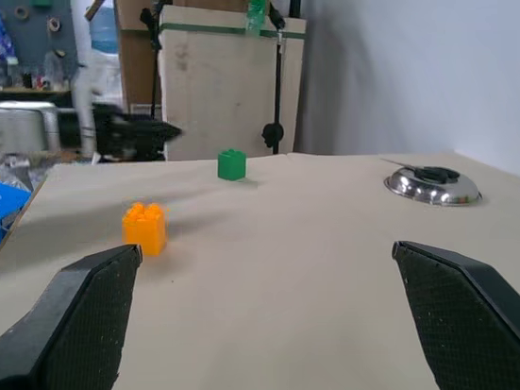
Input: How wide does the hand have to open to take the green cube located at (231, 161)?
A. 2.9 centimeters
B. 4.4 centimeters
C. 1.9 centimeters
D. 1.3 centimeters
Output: B.
